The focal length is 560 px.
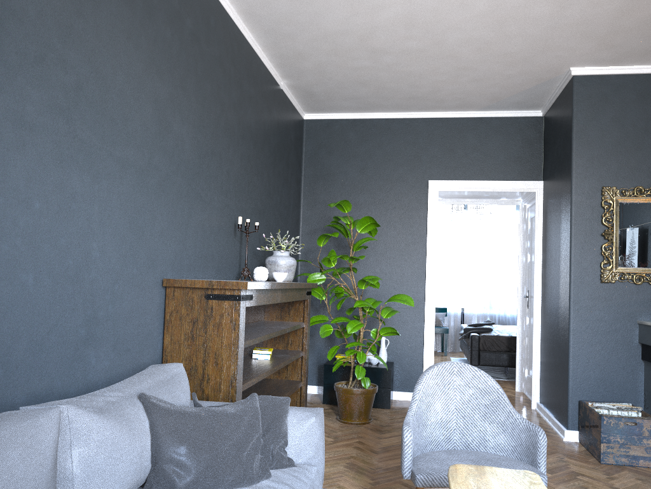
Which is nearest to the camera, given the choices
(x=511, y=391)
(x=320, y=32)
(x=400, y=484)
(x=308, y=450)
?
(x=308, y=450)

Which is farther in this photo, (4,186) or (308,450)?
(308,450)

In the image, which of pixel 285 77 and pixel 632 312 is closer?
pixel 632 312

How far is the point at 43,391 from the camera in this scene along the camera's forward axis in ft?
6.63

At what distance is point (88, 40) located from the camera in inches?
87.7

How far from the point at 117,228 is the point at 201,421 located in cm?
97

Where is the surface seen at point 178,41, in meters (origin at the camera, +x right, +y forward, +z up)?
(-0.79, 3.03, 1.14)

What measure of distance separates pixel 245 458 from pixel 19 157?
1.30 m

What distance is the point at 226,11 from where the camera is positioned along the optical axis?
372 centimetres

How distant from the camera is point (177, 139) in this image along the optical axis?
10.0 feet

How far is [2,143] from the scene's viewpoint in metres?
1.79

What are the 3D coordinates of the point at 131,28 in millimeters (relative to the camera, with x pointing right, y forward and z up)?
(-876, 2549, 1017)

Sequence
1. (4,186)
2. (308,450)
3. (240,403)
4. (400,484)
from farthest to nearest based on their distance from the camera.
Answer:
(400,484) > (308,450) > (240,403) > (4,186)

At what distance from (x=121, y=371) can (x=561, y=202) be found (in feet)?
12.8

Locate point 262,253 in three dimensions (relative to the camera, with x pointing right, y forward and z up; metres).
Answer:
(-0.53, 4.72, 0.00)

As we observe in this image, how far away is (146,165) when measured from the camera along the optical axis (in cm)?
272

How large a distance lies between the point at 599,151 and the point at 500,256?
225 inches

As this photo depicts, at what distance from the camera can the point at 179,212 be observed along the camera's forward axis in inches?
122

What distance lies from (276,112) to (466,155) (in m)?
2.08

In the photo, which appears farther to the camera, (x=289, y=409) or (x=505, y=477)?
(x=289, y=409)

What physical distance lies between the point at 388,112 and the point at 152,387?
176 inches

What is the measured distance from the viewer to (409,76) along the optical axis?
194 inches

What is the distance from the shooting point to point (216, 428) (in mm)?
2048
